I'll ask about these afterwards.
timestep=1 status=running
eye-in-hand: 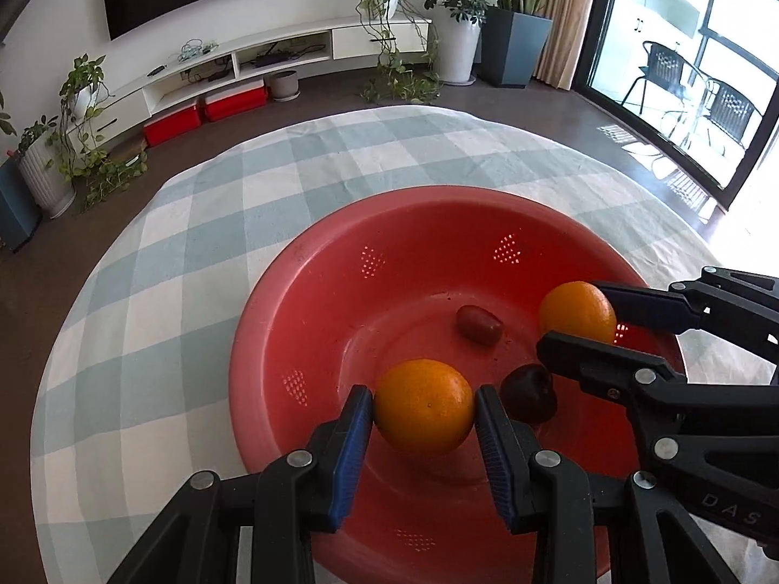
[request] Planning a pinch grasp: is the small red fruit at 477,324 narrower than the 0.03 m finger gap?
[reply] yes
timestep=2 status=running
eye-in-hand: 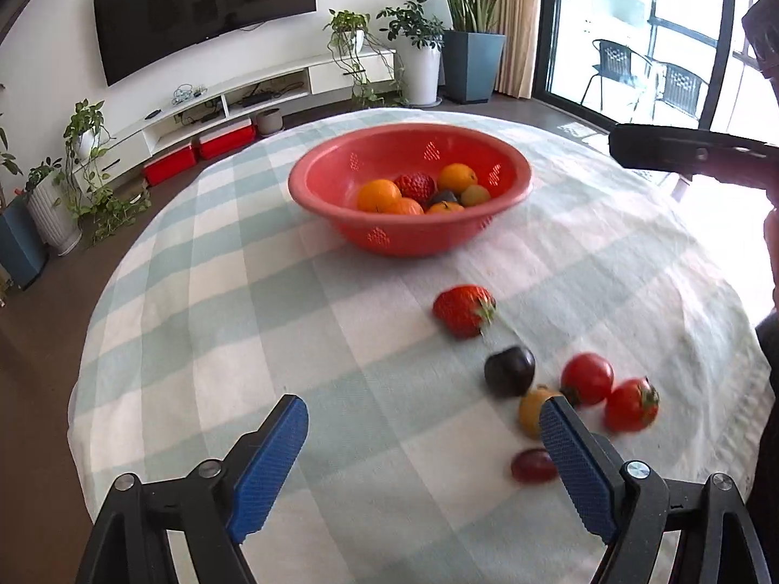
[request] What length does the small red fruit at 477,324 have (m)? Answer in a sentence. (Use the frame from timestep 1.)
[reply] I'd say 0.027 m.
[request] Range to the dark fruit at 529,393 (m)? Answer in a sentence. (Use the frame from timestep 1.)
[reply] The dark fruit at 529,393 sits about 0.147 m away.
